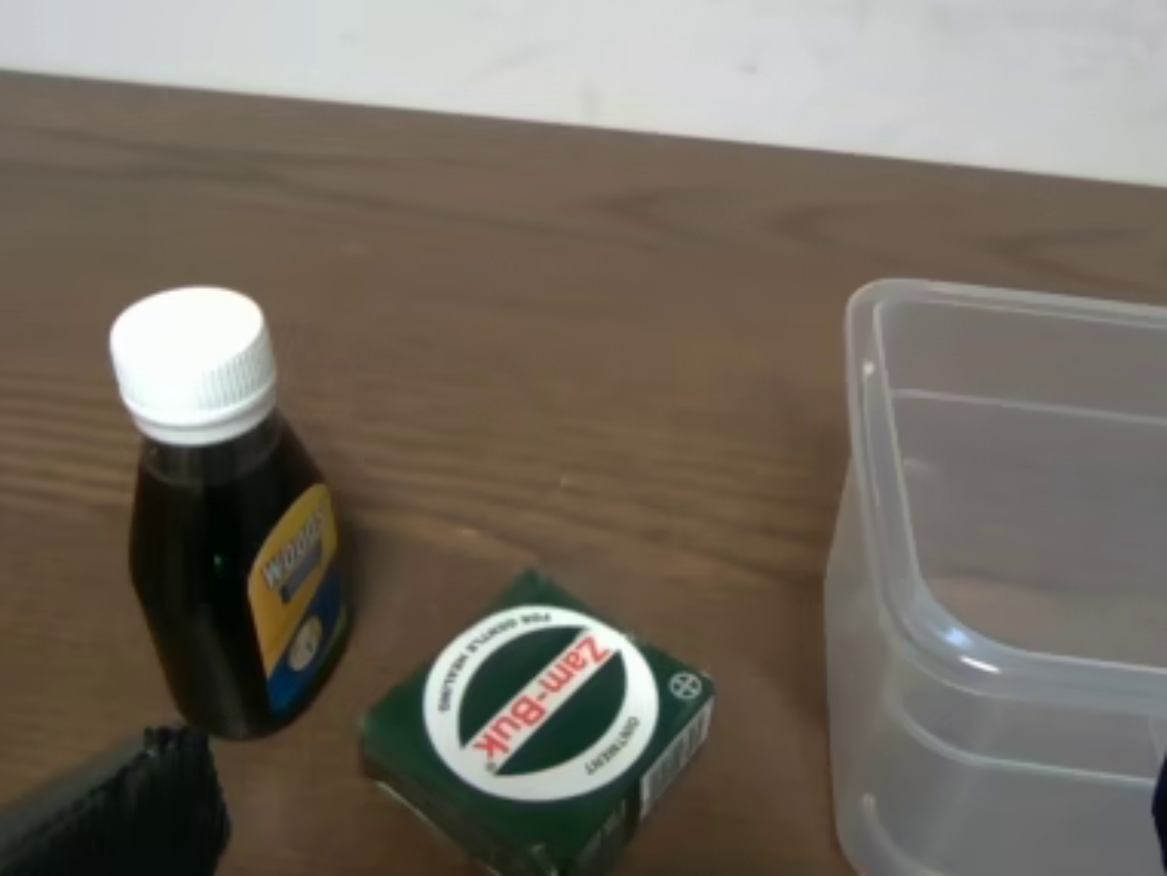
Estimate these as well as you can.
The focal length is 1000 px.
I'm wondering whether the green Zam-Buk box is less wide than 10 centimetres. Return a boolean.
true

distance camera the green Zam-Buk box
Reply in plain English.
The green Zam-Buk box sits 23.2 centimetres from the camera.

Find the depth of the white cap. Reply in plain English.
From the viewpoint of this photo, the white cap is 19.7 centimetres away.

